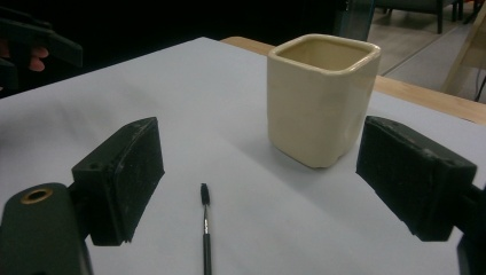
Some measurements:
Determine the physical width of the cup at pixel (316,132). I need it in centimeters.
9.7 centimeters.
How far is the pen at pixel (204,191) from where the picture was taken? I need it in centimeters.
23.8 centimeters.
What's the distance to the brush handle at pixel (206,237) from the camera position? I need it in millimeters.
201 millimeters.
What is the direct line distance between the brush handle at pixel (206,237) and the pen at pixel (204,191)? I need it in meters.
0.047 meters.
